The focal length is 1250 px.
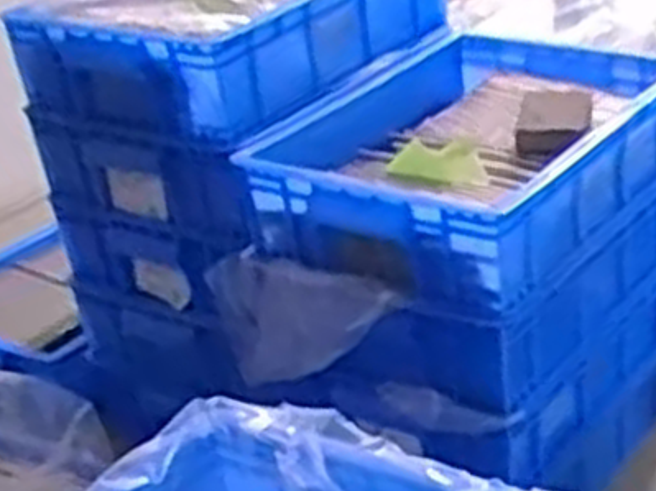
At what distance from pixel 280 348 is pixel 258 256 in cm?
9.3

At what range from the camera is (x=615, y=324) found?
1.283 meters

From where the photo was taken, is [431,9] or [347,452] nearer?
[347,452]

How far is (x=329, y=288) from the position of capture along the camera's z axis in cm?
118.1

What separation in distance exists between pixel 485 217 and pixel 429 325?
139mm

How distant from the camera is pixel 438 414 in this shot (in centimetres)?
114.9

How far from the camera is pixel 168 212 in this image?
1.313 metres

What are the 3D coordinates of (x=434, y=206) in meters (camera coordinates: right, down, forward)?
(0.094, -0.034, 1.096)

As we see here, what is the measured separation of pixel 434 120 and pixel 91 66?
0.368m

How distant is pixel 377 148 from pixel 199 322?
0.274m

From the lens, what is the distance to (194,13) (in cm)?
135.7

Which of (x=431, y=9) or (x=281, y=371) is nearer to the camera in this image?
(x=281, y=371)

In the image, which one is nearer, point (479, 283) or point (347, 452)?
point (347, 452)

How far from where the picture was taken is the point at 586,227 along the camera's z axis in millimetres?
1174

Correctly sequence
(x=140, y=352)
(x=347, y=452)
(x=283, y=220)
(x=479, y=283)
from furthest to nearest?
(x=140, y=352)
(x=283, y=220)
(x=479, y=283)
(x=347, y=452)

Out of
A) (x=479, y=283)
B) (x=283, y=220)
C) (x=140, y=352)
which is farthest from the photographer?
(x=140, y=352)

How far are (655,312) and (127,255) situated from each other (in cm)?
58.1

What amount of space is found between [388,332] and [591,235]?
0.706ft

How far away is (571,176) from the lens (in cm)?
115.3

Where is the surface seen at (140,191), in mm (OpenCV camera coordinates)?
(-208, -59, 1434)

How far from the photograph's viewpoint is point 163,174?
128.7 centimetres

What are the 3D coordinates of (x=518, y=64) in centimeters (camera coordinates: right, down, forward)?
(21.6, -20.4, 141.9)

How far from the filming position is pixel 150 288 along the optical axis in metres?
1.387
